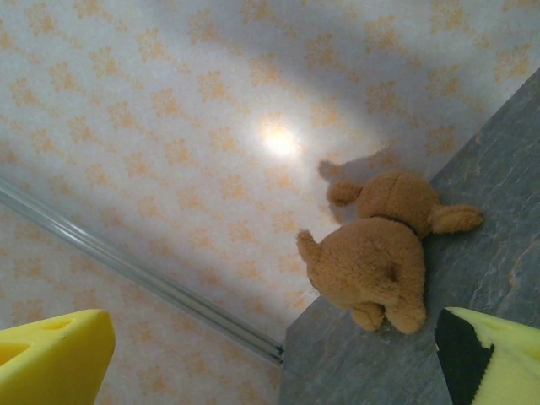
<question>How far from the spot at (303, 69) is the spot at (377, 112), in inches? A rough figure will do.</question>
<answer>Approx. 6 in</answer>
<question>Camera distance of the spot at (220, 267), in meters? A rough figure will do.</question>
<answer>Approx. 0.73 m</answer>
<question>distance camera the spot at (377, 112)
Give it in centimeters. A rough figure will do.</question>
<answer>Approx. 55 cm</answer>
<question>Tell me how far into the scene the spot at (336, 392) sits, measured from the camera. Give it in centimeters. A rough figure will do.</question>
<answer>Approx. 47 cm</answer>
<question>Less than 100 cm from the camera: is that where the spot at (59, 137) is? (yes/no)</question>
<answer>Yes</answer>
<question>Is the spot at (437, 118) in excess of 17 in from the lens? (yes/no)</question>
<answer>Yes</answer>
